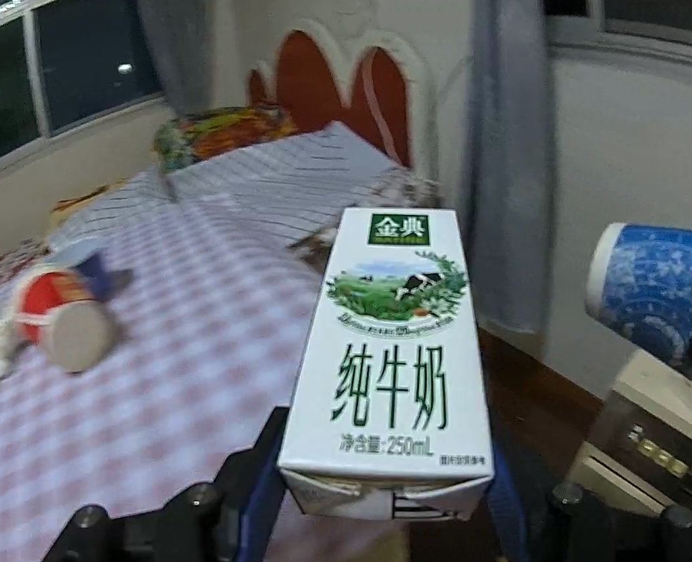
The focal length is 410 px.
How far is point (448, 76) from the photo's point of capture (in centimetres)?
97.2

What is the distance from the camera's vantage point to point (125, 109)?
1.91m

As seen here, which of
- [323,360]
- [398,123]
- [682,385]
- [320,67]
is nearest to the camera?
[323,360]

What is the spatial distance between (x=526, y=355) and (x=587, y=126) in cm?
70.8

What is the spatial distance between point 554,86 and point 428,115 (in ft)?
1.33

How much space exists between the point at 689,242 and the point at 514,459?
0.13 metres

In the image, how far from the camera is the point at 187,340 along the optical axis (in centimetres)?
26.1

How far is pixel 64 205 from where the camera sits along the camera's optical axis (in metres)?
1.47

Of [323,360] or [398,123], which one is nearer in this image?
[323,360]

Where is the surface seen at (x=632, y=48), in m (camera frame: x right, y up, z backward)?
(0.560, 0.493, -0.559)

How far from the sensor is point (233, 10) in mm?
1919

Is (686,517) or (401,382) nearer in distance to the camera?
(686,517)

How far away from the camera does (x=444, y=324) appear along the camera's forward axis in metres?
0.12

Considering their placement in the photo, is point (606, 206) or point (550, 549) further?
point (606, 206)

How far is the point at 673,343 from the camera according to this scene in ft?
0.41

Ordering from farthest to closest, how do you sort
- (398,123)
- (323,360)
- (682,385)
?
(398,123), (682,385), (323,360)

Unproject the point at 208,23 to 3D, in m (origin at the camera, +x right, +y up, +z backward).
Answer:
(-0.833, 1.521, -1.915)

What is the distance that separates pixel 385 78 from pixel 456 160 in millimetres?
337

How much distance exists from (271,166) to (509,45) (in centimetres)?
106.8

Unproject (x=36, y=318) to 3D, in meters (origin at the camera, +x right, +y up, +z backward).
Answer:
(-0.225, -0.021, -0.226)

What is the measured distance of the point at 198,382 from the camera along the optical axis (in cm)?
22.1

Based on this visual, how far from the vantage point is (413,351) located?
0.364ft

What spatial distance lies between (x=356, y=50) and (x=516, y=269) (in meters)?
0.92
